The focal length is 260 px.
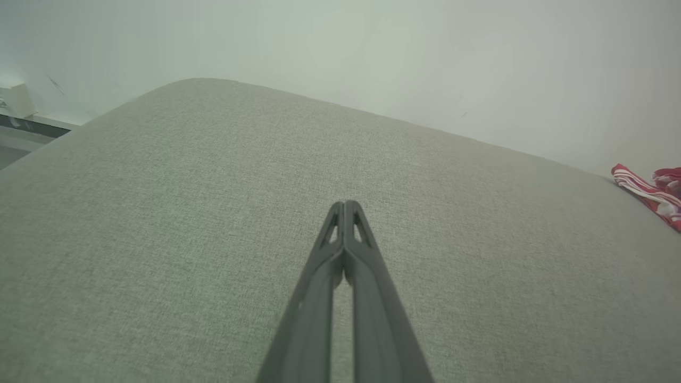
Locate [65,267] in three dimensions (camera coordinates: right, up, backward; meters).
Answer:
(-0.181, -0.043, -0.158)

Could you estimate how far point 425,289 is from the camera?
0.199m

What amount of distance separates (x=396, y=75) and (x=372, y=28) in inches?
4.25

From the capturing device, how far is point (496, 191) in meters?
0.314

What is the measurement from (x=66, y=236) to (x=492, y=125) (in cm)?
76.2

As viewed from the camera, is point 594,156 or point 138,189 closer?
point 138,189

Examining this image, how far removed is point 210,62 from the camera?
579 mm

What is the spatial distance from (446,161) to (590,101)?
0.532 meters

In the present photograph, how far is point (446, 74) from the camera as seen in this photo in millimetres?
566

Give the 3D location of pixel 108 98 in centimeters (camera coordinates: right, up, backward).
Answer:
(-61.1, 27.4, -64.1)

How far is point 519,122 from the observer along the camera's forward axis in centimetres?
61.8

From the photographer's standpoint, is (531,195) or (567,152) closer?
(531,195)

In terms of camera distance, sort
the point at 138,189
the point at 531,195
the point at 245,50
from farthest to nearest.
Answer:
the point at 245,50 > the point at 531,195 > the point at 138,189

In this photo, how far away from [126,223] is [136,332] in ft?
0.286

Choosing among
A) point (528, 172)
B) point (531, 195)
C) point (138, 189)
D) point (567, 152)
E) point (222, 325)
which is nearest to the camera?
point (222, 325)

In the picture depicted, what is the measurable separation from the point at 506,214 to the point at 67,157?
454mm

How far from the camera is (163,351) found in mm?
141

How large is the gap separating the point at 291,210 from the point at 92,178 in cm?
17.6

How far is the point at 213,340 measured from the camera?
0.150 m

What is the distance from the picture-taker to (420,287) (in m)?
0.200

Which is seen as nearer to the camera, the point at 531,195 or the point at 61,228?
the point at 61,228

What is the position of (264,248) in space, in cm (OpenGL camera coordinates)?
(-5.9, -3.5, -19.7)

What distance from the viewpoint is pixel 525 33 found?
509 mm
